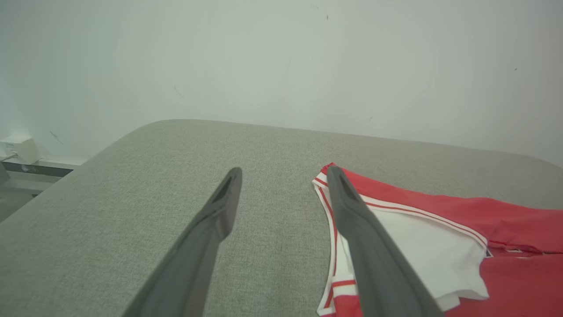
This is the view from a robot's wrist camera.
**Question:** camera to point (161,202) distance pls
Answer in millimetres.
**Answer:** ~253 mm

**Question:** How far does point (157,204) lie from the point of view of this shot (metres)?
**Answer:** ~0.251 m

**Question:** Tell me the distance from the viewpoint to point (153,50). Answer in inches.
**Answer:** ~21.8 in

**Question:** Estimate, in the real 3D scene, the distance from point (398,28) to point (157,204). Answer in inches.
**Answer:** ~25.9 in

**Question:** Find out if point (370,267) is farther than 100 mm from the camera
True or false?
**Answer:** false

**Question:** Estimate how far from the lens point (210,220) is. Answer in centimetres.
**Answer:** ~7.7 cm

